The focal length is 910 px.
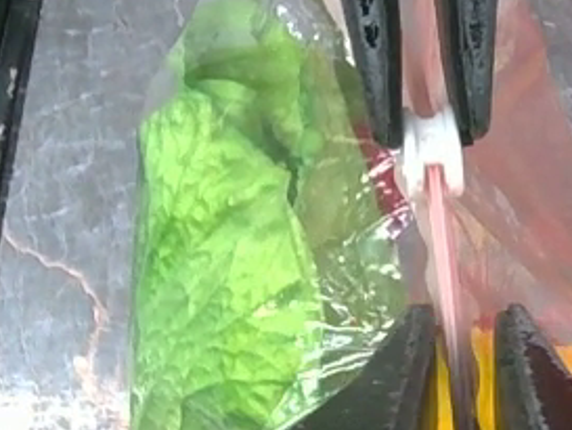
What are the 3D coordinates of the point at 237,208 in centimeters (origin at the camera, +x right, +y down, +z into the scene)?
(-0.9, -0.1, 18.7)

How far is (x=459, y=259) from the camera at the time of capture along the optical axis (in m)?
0.15

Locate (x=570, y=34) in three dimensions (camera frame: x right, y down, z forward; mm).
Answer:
(179, -114, 549)

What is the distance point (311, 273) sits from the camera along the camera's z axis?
171 millimetres

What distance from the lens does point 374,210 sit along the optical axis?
167 mm

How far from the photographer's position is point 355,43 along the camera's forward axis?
0.14m

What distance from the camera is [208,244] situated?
0.19 meters

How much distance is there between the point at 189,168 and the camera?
7.84 inches

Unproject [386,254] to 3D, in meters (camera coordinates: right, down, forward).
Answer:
(0.018, 0.007, 0.163)

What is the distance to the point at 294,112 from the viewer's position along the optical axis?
0.19m

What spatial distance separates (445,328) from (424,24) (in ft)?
0.16

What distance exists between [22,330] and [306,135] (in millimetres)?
298

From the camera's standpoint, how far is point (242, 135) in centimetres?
19.3

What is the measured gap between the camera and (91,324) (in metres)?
0.45

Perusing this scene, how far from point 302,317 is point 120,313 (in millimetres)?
296

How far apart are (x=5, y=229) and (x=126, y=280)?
6.3 cm
